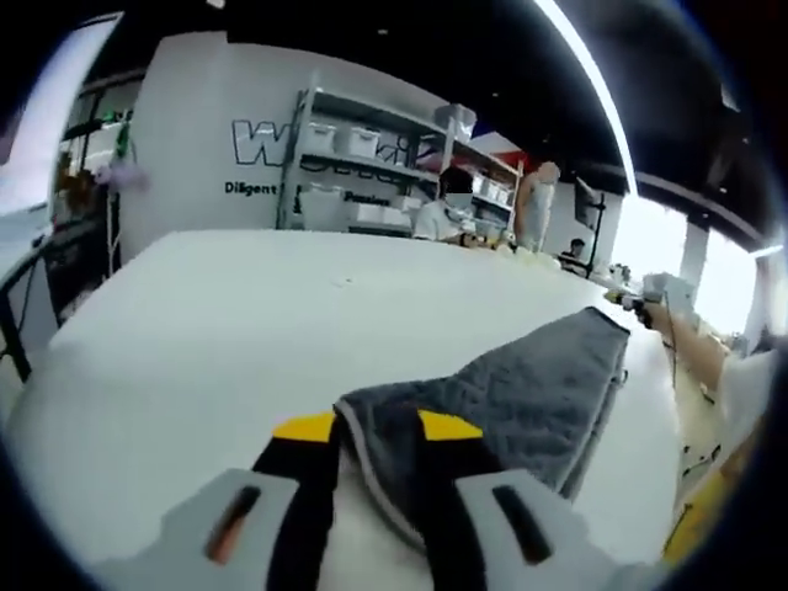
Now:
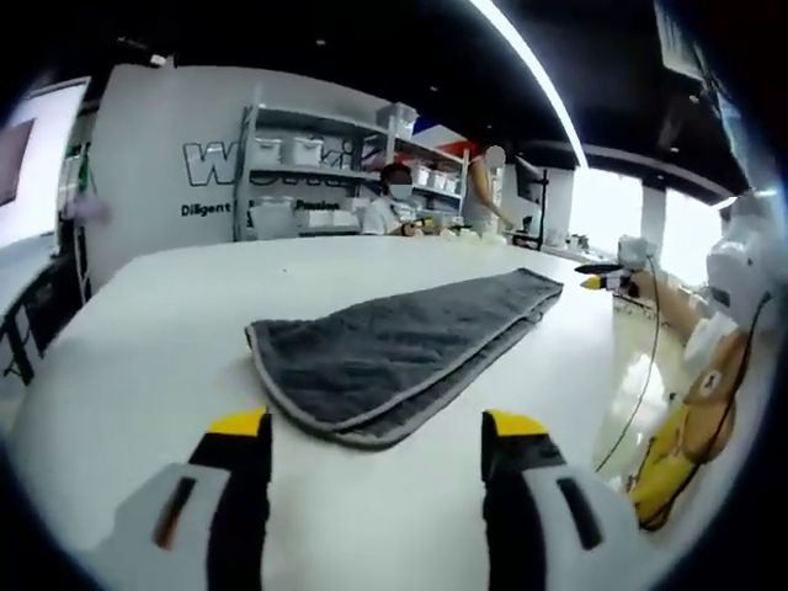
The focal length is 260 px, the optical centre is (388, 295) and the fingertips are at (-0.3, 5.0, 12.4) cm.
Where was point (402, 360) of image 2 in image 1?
[537, 451]
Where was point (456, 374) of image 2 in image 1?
[578, 463]
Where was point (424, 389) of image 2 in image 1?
[559, 491]
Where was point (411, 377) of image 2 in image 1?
[550, 478]
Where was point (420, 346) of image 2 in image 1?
[546, 428]
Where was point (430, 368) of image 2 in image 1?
[564, 461]
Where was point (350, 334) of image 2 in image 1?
[473, 411]
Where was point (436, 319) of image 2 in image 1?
[547, 382]
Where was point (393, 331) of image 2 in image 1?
[514, 404]
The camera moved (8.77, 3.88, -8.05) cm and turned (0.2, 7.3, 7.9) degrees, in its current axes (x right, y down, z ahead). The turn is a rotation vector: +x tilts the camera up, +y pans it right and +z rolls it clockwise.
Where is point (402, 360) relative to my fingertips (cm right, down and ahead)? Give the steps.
Match in image 1: (537, 451)
Lens distortion: too large to triangulate
Depth by eye ≈ 23.2 cm
Right of the camera = (x - centre x) * depth / focal length = (402 - 388) * 23.2 / 260 = 1.2 cm
Down from the camera = (y - centre y) * depth / focal length = (360 - 295) * 23.2 / 260 = 5.8 cm
Offset = (right, down, depth) - fingertips = (1.2, 5.8, 23.2) - (-0.3, 5.0, 12.4) = (1.5, 0.8, 10.8) cm
Between the fingers? no
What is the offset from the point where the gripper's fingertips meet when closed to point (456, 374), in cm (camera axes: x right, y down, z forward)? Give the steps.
Match in image 1: (578, 463)
Lens distortion: too large to triangulate
Depth by eye ≈ 22.9 cm
Right of the camera ≈ 6.4 cm
Down from the camera ≈ 7.5 cm
Offset = (right, down, depth) - fingertips = (6.4, 7.5, 22.9) - (-0.3, 5.0, 12.4) = (6.7, 2.5, 10.5) cm
Between the fingers? no
